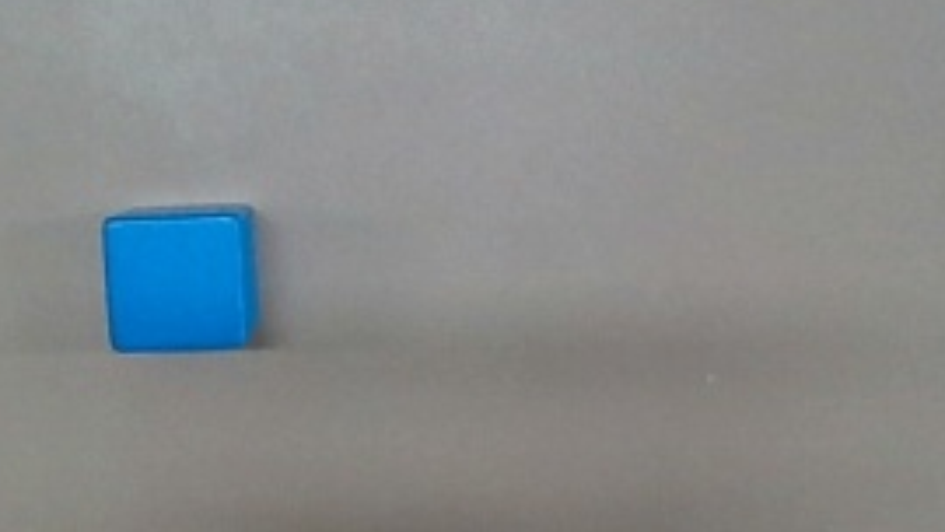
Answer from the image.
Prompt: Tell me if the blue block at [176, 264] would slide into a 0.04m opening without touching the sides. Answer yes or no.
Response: No

